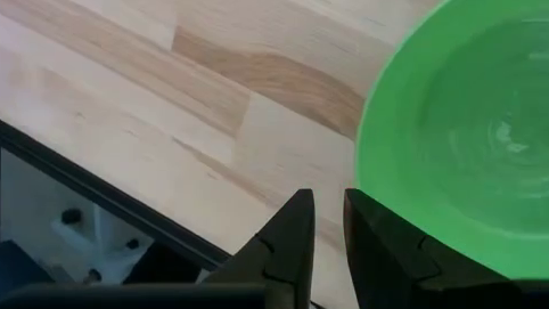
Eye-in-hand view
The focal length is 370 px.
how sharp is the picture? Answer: a bit soft and blurry
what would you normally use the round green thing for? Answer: it's a bowl, so it's normally used for holding food or other small things.
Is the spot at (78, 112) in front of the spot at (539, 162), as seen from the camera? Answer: no
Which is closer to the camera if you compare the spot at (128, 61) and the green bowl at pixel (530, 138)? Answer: the green bowl at pixel (530, 138)
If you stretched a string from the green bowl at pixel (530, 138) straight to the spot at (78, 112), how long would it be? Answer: around 0.247 m
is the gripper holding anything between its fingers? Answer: no, there's nothing between its fingers.
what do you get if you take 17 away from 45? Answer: 45 minus 17 is 28.
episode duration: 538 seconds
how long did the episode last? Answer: the episode lasted 538 seconds.
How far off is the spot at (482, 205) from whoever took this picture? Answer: around 0.149 m
